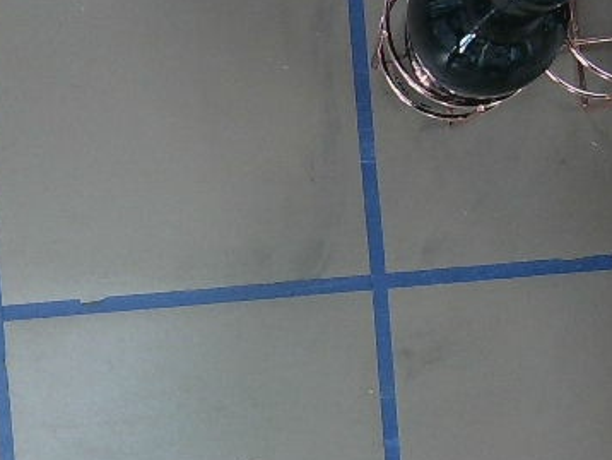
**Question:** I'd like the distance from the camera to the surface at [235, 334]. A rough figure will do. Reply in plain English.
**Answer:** The camera sees the surface at [235, 334] at a depth of 51 centimeters.

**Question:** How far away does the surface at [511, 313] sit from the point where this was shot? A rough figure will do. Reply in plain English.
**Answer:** In camera coordinates, the surface at [511, 313] has a depth of 50 centimeters.

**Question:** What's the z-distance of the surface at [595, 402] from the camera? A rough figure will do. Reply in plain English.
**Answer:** From the lens, the surface at [595, 402] is about 50 centimeters away.

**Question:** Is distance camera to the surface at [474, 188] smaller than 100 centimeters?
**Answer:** yep

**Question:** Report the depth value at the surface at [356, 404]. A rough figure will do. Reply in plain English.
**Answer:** Looking through the camera, the surface at [356, 404] is about 51 centimeters away.

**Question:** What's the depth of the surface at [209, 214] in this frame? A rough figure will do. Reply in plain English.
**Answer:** The depth of the surface at [209, 214] is 51 centimeters.

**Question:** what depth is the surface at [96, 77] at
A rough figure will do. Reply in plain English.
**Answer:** Relative to the camera, the surface at [96, 77] sits at a depth of 51 centimeters.

